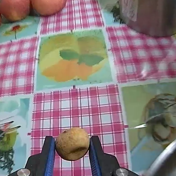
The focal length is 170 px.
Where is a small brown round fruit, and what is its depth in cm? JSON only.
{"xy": [72, 142], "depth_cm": 11.2}
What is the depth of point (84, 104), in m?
0.23
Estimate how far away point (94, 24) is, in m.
0.29
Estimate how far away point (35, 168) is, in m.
0.08
